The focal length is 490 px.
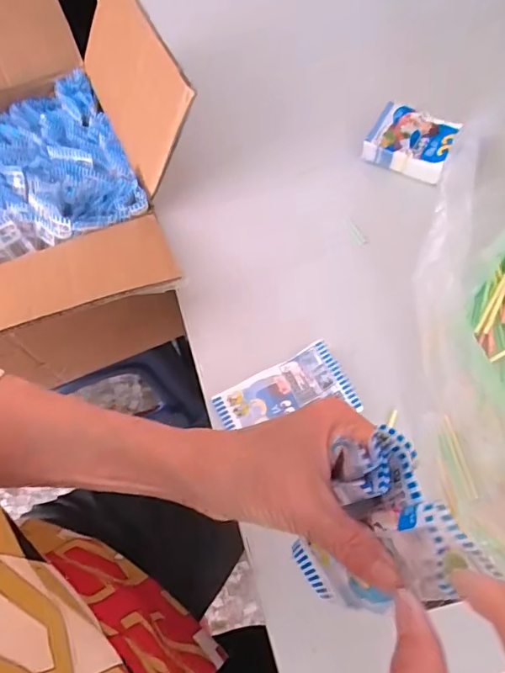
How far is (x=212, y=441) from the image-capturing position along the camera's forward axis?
256mm

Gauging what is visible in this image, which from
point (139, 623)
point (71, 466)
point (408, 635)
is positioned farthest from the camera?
point (139, 623)

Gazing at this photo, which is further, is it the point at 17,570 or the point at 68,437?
the point at 68,437

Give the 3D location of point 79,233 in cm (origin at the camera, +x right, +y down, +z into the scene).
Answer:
(-17.1, -10.2, 48.4)

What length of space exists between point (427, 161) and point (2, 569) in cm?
48.8

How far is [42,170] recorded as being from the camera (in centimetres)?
53.9

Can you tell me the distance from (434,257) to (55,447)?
11.67 inches

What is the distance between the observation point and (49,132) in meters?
0.596

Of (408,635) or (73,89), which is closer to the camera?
(408,635)

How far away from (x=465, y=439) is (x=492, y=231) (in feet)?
0.569

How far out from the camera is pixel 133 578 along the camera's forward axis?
1.400 feet

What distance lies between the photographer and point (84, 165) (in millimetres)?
534

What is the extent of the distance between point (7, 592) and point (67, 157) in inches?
18.23

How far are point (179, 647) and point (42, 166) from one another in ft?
1.614

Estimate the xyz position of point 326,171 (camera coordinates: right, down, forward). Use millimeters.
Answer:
(79, -177, 523)

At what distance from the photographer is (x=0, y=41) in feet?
1.938

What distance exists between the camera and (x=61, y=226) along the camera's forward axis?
47.9 centimetres

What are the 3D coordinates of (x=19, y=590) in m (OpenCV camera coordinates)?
(-0.104, 0.114, 0.219)

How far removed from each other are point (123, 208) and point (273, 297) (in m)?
0.179

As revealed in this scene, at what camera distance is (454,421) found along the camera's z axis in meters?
0.378

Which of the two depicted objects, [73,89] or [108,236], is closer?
[108,236]

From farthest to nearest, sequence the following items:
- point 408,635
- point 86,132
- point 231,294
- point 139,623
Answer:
point 86,132, point 231,294, point 139,623, point 408,635

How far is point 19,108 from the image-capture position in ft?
1.986
